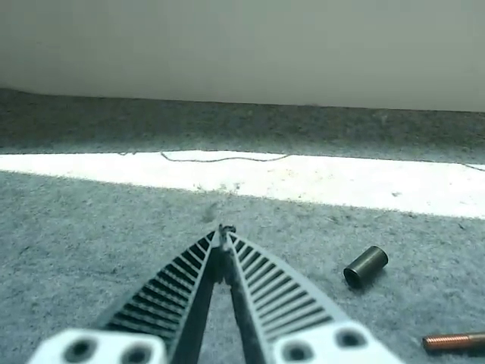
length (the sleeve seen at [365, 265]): 1.5 inches
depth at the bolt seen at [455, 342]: 9.0 inches
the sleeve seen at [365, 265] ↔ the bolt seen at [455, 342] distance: 2.9 inches
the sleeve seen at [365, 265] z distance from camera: 10.4 inches
